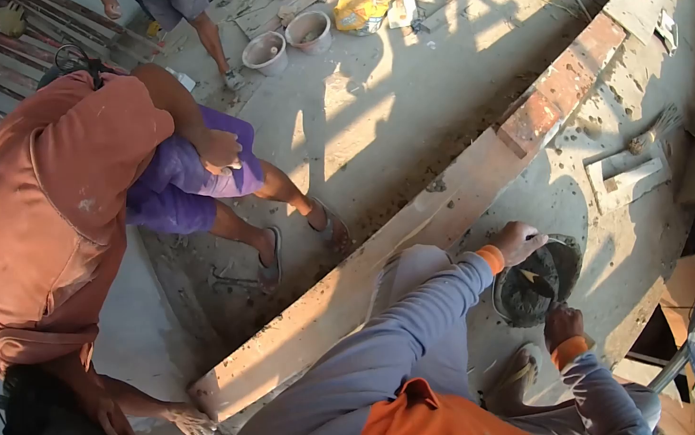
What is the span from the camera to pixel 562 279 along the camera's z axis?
55.2cm

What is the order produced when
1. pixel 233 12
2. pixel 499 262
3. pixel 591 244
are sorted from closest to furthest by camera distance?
pixel 499 262
pixel 591 244
pixel 233 12

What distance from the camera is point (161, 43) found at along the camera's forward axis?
6.115 feet

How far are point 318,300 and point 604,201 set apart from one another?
2.874 feet

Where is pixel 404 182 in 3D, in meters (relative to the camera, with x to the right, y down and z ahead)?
(0.223, -0.137, 1.123)

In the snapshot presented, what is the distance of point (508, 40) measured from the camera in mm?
1142

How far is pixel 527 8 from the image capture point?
115.9 centimetres

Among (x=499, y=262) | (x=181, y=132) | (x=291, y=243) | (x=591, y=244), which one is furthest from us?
(x=291, y=243)

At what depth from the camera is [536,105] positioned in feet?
1.99

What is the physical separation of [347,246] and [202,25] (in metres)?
1.29

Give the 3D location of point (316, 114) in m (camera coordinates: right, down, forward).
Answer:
(-0.146, -0.474, 1.295)

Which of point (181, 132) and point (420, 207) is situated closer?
point (181, 132)

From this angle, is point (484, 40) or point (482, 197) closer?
point (482, 197)

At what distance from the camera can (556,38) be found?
1.09 metres

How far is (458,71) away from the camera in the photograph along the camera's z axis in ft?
3.86

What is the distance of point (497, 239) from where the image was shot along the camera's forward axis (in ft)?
1.58

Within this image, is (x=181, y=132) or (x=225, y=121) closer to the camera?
(x=181, y=132)

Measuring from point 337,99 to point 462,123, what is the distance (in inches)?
23.06

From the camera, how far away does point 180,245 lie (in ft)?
4.32

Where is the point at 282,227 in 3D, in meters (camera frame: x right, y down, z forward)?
(-0.272, 0.043, 1.195)

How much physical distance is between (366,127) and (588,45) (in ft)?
3.30

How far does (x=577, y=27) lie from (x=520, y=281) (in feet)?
5.55

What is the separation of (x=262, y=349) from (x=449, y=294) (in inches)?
21.29
